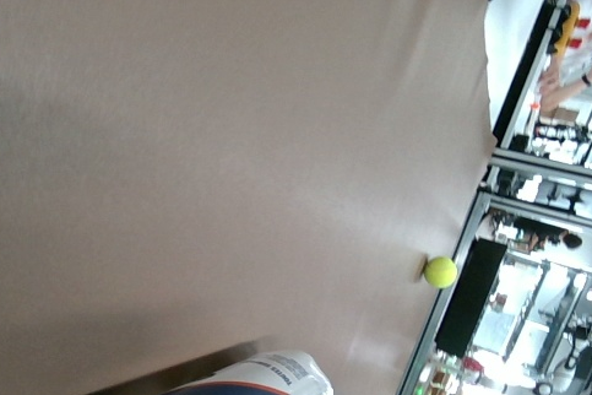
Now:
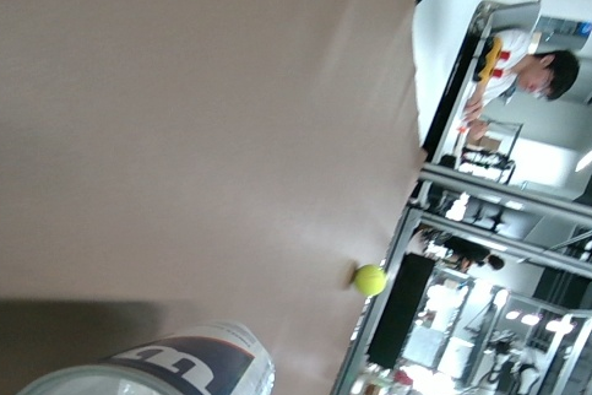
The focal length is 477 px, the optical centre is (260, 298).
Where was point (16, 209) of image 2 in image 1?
[179, 258]
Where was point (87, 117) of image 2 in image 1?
[226, 178]
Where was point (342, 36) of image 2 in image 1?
[419, 54]
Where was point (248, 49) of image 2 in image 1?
[341, 92]
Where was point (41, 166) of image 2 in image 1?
[195, 223]
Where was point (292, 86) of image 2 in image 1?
[375, 111]
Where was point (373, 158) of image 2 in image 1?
[444, 156]
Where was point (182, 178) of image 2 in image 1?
[287, 210]
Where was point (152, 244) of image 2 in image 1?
[264, 268]
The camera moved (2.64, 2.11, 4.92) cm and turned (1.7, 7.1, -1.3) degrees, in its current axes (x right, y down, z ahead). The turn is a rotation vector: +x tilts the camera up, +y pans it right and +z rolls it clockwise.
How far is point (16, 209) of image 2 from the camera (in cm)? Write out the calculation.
Same point in image 1: (179, 258)
Lens distortion: small
Corrected for the turn = (179, 258) rotated by (-1.7, -7.1, 1.3) degrees = (118, 269)
Parallax in x = 118 - 16 = 102 px
Pixels from centre = 118 - 260 = -142 px
Depth = (focal length * move right - pixels from centre * move ahead) / parallax = (477 * 2.64 - (-142) * 4.92) / 102 = (1259.28 - (-698.64)) / 102 = 1957.92 / 102 = 19.2 cm
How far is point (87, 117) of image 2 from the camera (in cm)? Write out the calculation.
Same point in image 1: (226, 178)
Lens distortion: small
Corrected for the turn = (226, 178) rotated by (-1.7, -7.1, 1.3) degrees = (169, 190)
Parallax in x = 169 - 87 = 82 px
Pixels from centre = 169 - 260 = -91 px
Depth = (focal length * move right - pixels from centre * move ahead) / parallax = (477 * 2.64 - (-91) * 4.92) / 82 = (1259.28 - (-447.72)) / 82 = 1707 / 82 = 20.8 cm
